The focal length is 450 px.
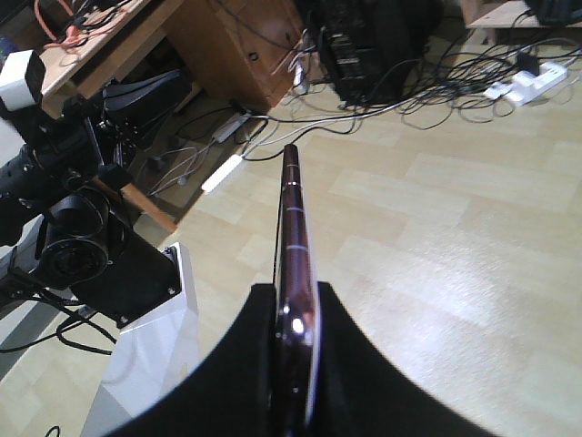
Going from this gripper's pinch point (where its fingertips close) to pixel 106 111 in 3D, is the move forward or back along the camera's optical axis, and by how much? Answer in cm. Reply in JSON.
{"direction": "forward", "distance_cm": 26.8}

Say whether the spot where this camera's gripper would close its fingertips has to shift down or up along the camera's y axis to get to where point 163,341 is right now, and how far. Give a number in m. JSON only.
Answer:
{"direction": "down", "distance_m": 0.144}

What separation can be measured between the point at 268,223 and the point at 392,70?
0.739 meters

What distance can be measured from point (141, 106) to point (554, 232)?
1132 mm

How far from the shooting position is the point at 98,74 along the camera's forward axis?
63.77 inches

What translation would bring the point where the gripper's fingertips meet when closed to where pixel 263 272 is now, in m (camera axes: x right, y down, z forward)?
(-0.096, 0.196, 1.372)

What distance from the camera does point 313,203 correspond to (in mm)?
1615

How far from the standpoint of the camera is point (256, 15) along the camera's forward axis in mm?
1961

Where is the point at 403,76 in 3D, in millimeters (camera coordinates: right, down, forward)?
(436, -504, 1776)

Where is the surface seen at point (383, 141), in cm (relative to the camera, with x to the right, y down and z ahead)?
(33.3, -23.2, 164.6)

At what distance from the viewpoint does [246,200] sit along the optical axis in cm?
176.2

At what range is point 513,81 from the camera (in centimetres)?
153.0

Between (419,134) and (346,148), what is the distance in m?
0.273

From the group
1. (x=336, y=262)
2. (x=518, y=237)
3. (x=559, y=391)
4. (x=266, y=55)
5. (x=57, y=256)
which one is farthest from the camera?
(x=266, y=55)

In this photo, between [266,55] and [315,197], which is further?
[266,55]

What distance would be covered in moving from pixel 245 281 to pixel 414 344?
0.597 m

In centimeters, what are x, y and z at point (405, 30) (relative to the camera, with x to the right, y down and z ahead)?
(43.1, -66.8, 173.0)

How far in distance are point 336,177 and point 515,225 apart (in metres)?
0.615

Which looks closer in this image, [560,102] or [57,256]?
[57,256]

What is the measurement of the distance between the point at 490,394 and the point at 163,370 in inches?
30.56

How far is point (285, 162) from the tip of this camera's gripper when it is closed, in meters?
0.084

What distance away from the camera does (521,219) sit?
1.233m

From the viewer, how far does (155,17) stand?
1.716 metres

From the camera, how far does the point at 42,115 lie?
1.266 feet

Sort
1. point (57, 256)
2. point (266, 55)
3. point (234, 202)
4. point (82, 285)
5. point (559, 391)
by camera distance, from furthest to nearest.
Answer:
point (266, 55) > point (234, 202) > point (559, 391) > point (82, 285) > point (57, 256)

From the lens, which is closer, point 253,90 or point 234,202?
point 234,202

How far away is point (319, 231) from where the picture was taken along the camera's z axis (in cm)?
150.4
